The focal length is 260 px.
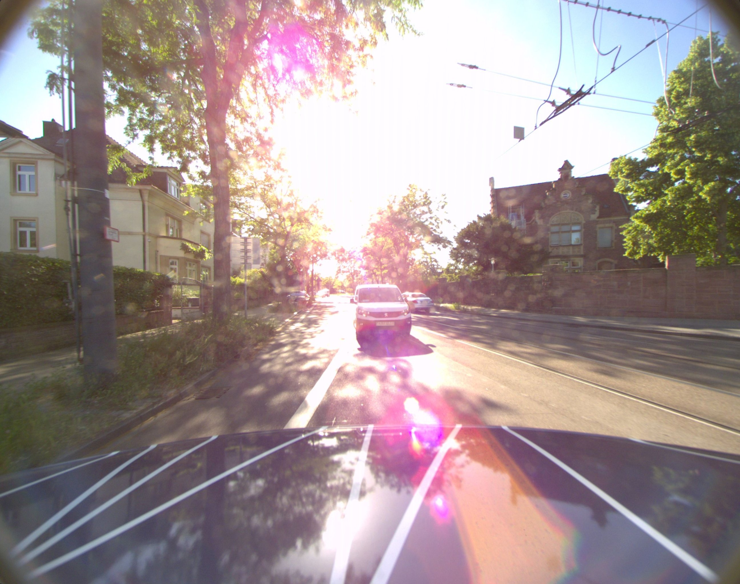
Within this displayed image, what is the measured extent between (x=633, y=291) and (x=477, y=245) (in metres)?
15.8

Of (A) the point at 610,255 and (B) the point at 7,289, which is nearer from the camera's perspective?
(B) the point at 7,289

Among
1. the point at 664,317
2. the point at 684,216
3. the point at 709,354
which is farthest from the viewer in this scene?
the point at 684,216

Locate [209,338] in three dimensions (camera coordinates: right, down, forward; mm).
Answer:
(-3879, 1036, 6224)

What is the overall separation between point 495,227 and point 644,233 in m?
11.1

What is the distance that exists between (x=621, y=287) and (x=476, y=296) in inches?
394

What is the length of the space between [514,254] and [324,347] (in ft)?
80.3

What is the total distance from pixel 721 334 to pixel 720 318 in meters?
2.99

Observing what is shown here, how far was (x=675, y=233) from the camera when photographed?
17.0 meters

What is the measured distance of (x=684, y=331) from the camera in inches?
361

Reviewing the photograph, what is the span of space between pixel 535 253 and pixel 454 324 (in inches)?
727

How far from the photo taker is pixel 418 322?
13208mm

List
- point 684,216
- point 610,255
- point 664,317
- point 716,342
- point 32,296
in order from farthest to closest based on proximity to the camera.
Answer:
point 610,255, point 684,216, point 664,317, point 716,342, point 32,296

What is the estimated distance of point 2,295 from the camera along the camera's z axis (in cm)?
507

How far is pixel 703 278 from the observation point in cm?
1054

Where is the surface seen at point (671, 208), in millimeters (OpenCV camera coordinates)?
(16760, -4812, 14530)

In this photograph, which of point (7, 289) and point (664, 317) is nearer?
point (7, 289)

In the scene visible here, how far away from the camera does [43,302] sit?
5796 mm

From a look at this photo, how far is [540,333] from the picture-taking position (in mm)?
9825

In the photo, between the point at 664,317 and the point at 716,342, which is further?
the point at 664,317

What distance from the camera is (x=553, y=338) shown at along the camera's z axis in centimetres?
887

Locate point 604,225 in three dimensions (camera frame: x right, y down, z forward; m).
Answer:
(31.14, -9.28, 34.77)

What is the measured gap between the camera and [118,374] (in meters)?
4.19
